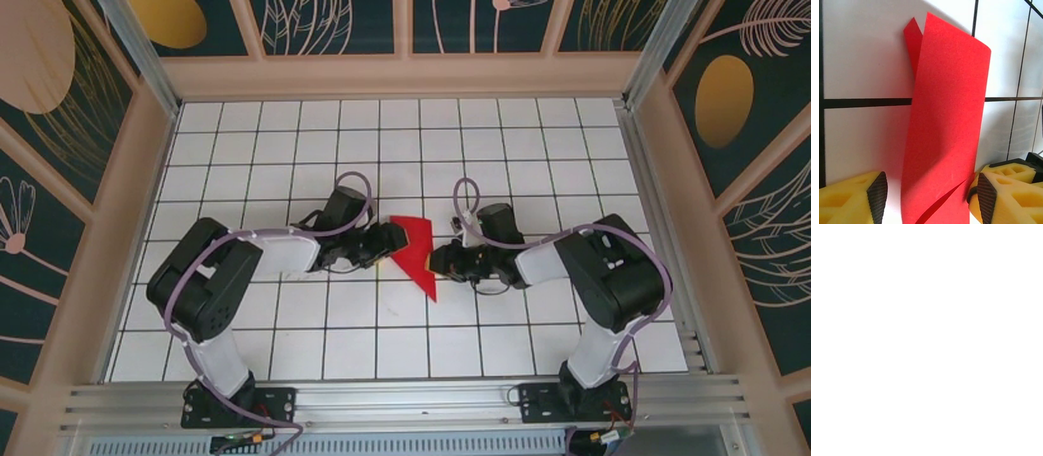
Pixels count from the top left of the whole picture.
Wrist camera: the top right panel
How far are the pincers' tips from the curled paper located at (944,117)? 3.4 centimeters
